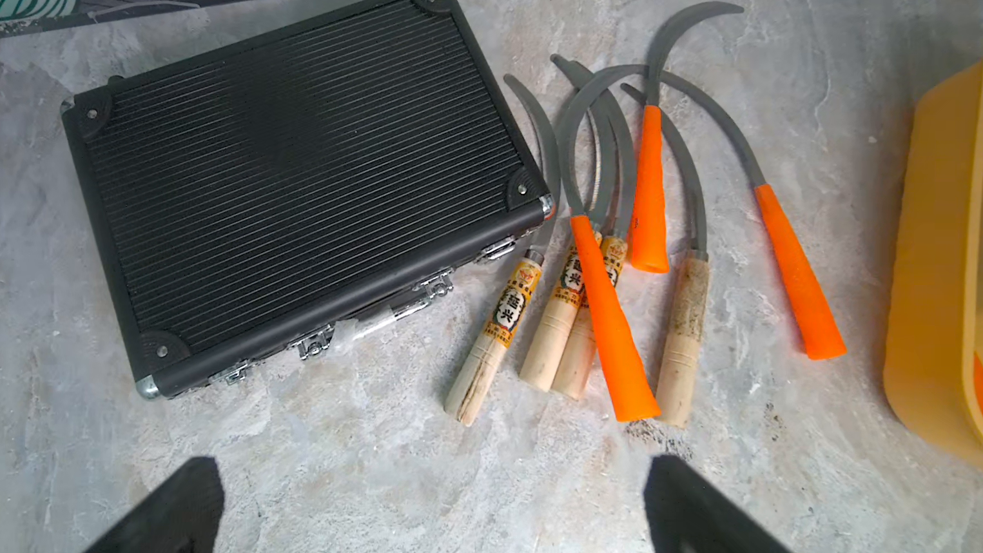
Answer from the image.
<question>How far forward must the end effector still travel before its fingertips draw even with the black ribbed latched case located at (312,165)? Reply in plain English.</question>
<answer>Ignoring sideways offset, the black ribbed latched case is ahead of the fingertips along the gripper's axis by 227 millimeters.</answer>
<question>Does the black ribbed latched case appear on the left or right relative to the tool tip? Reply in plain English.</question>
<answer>The black ribbed latched case is positioned to the gripper's left.</answer>
